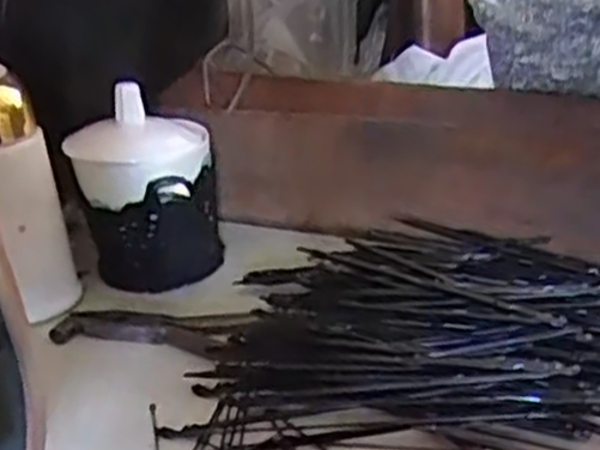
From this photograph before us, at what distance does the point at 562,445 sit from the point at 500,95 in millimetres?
270

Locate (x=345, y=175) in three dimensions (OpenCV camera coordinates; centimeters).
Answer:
(3.4, -3.6, 67.1)

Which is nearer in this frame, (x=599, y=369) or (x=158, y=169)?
(x=599, y=369)

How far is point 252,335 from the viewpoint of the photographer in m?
0.537

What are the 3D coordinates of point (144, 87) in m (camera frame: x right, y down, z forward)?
(-0.099, -0.088, 0.613)

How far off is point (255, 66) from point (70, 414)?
40.1 cm

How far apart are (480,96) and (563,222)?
4.08 inches

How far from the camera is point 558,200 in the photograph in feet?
2.004

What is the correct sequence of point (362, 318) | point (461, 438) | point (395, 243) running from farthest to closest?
point (395, 243) → point (362, 318) → point (461, 438)

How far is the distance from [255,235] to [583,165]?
25.7 cm

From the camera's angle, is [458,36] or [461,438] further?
[458,36]

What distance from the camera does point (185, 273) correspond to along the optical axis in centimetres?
61.5

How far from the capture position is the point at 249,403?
0.480m

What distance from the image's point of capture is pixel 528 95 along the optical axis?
1.969ft

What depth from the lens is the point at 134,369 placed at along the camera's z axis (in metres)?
0.539

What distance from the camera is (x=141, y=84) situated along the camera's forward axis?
1.999 feet

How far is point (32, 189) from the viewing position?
1.907 feet

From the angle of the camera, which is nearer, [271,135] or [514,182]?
[514,182]

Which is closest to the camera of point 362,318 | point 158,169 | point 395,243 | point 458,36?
point 362,318

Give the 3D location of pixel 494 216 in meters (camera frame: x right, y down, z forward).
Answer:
(0.137, -0.007, 0.631)

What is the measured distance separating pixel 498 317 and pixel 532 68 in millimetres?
188

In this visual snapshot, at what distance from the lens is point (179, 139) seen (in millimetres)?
615

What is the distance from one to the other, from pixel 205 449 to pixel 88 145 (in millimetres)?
234
